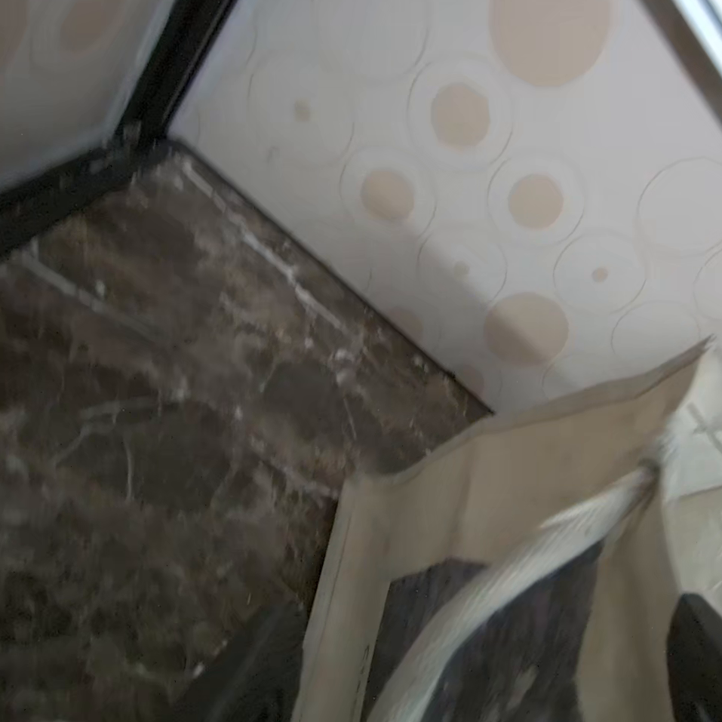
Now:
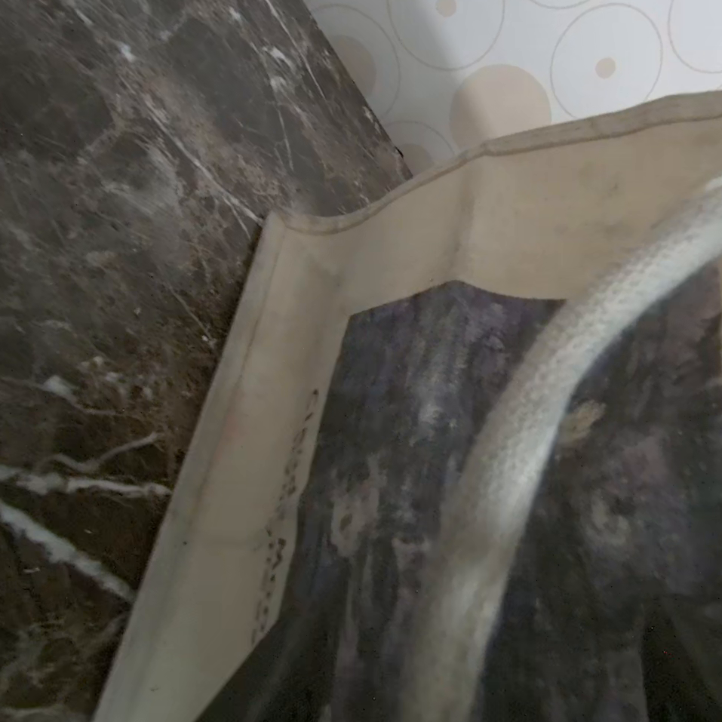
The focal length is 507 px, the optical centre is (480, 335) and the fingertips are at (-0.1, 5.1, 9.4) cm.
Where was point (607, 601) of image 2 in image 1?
out of view
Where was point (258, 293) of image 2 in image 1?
[336, 554]
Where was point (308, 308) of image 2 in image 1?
[370, 562]
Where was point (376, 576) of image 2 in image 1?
out of view
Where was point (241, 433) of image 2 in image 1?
[323, 681]
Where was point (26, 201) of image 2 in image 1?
[182, 546]
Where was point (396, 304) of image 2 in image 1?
[417, 575]
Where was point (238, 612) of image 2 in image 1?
out of view
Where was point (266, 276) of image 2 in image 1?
[342, 538]
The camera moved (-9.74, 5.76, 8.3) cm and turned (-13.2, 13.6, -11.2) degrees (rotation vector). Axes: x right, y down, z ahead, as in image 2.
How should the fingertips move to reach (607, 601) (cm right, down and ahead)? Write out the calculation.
Same point in image 1: out of view, so can't triangulate
Depth by eye ~ 13.5 cm
Right of the camera ~ 3.4 cm
Down from the camera ~ 6.6 cm
Offset = (right, down, depth) - fingertips = (3.4, 6.6, 13.5) - (-0.1, 5.1, 9.4) = (3.5, 1.5, 4.1) cm
Would closing now pinch that exact spot? no
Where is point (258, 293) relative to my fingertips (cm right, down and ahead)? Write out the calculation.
Same point in image 1: (336, 554)
Lens distortion: small, but non-square pixels can throw off triangulation
Depth by eye ~ 28.1 cm
Right of the camera = (x - centre x) * depth / focal length = (258 - 480) * 28.1 / 507 = -12.3 cm
Down from the camera = (y - centre y) * depth / focal length = (293 - 335) * 28.1 / 507 = -2.3 cm
Offset = (right, down, depth) - fingertips = (-12.3, -2.3, 28.1) - (-0.1, 5.1, 9.4) = (-12.2, -7.4, 18.7) cm
Would closing now pinch that exact spot? no
